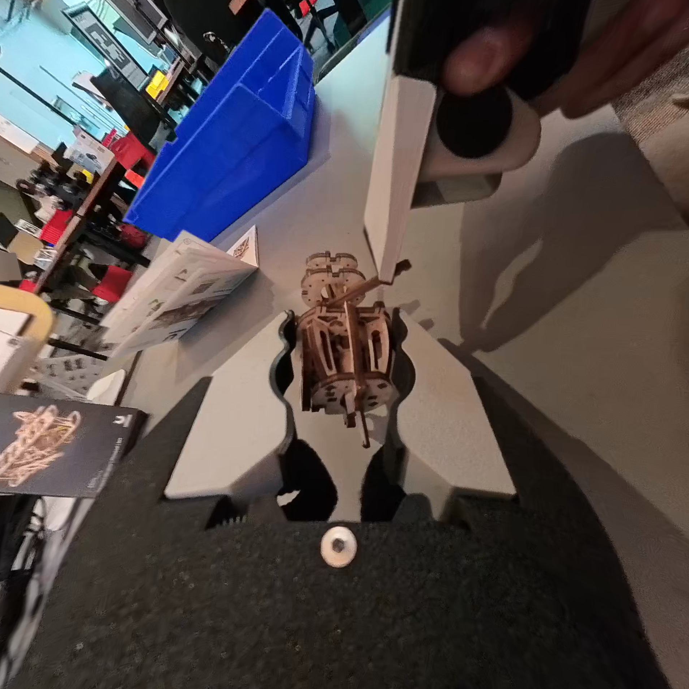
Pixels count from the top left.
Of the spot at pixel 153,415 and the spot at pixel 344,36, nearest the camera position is the spot at pixel 153,415.
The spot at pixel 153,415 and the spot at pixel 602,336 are 42 cm apart.
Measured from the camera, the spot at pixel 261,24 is 39 cm away.
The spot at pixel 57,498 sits 42 cm from the camera.
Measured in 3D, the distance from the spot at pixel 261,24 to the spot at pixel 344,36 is 189 cm.
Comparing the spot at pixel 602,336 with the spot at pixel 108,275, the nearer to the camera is the spot at pixel 602,336.
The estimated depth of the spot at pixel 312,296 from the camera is 15 cm.
